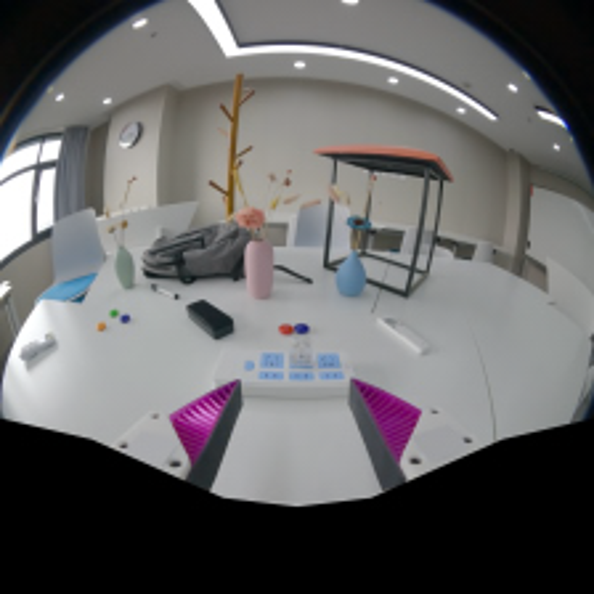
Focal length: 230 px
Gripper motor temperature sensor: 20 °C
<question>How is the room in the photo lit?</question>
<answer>The room is brightly lit by ceiling lights and daylight from a window on the left.</answer>
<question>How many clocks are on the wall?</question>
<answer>One clock</answer>
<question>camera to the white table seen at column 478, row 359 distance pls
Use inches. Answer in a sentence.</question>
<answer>The camera is 15.5in from the white table seen at column 478, row 359.</answer>
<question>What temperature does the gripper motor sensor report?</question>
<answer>The gripper motor temperature sensor reports 20 °C.</answer>
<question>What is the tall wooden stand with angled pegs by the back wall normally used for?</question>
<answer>Hanging coats and hats</answer>
